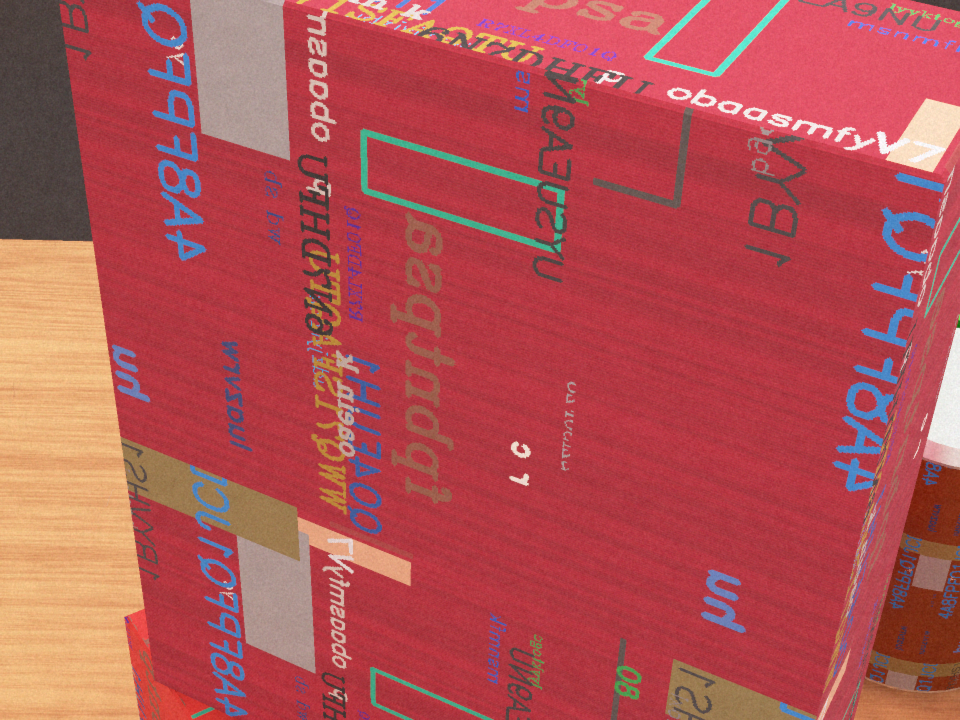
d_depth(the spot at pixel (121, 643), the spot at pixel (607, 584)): 24.2 cm
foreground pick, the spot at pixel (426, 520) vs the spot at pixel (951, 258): The spot at pixel (951, 258)
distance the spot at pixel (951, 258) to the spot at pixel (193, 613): 21.2 cm
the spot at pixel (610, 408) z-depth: 29.3 cm
